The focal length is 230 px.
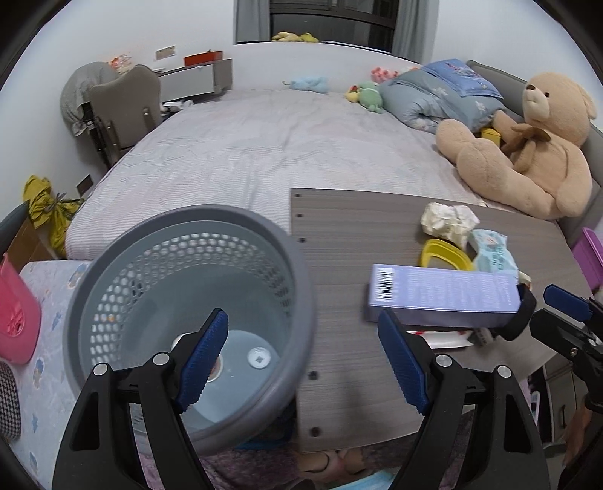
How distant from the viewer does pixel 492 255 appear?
21.5 centimetres

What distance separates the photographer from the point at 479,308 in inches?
5.88

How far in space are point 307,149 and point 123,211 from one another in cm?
53.5

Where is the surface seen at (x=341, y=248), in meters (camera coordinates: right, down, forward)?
(0.043, -0.010, 0.255)

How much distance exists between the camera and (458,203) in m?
0.34

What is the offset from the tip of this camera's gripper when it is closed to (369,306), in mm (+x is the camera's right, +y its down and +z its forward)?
(54, 5, 50)

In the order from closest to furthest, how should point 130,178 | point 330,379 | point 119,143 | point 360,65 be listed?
1. point 330,379
2. point 130,178
3. point 119,143
4. point 360,65

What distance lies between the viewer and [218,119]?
82.7cm

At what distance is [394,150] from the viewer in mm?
700

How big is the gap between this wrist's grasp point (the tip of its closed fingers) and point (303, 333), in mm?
28

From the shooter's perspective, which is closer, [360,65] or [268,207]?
[268,207]

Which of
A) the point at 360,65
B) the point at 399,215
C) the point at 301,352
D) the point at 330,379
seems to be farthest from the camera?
the point at 360,65

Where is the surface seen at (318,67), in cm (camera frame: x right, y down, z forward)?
(10.9, -133.2, 122.0)

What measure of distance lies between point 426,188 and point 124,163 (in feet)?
3.23

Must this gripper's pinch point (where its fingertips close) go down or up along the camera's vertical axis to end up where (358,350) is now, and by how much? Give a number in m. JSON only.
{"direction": "down", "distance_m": 0.045}

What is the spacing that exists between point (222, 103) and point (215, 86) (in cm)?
13.4

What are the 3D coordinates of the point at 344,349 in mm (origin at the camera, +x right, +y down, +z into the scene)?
(35, 78, 183)

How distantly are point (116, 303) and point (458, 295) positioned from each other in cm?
37.6

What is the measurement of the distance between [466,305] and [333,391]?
0.427 ft

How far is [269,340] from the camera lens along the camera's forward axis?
1.252 ft

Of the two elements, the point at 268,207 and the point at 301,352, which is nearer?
the point at 301,352

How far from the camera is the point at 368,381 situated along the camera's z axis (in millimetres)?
165

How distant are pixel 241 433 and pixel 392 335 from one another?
0.10 metres

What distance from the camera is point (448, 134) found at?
2.197ft

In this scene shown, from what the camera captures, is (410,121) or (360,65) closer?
(410,121)

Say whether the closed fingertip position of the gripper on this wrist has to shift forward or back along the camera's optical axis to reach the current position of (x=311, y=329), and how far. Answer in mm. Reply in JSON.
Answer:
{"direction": "forward", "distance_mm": 29}

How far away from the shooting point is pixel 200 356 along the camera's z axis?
0.08 meters
